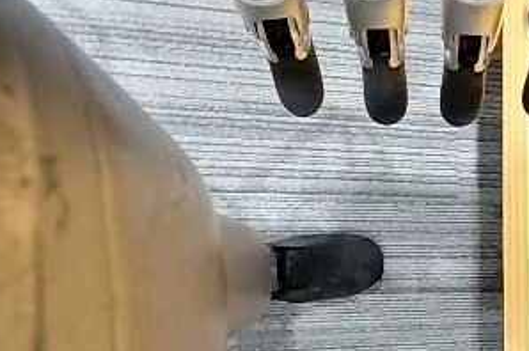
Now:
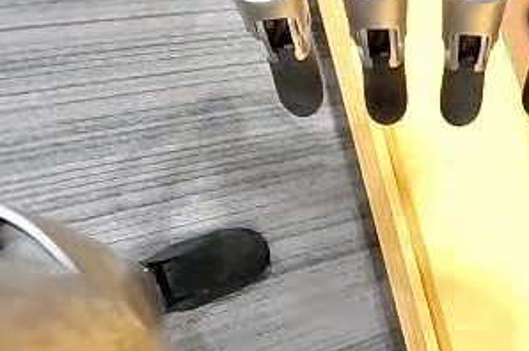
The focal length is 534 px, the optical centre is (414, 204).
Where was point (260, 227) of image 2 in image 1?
[380, 241]
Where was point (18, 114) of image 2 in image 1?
[204, 84]
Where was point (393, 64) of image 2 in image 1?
on the gripper
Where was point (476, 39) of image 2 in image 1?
on the gripper
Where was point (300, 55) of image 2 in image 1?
on the gripper
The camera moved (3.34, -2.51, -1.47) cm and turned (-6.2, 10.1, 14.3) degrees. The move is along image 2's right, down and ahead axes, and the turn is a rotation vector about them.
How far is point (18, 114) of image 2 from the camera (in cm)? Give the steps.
Same point in image 1: (204, 84)
Lens distortion: small
Without the rotation = (204, 84) rotated by (6.2, -10.1, -14.3) degrees = (44, 83)
Disparity in y = 83 - 114 = -31 px
Pixels from centre = 83 - 204 = -121 px
Depth = (focal length * move down - pixels from centre * move ahead) / disparity = (534 * (-2.51) - (-121) * (-1.47)) / (-31) = (-1340.34 - 177.87) / (-31) = -1518.21 / (-31) = 49.0 cm
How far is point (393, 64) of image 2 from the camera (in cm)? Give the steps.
Same point in image 1: it moves with the camera, so can't triangulate
Depth by eye ~ 16.9 cm
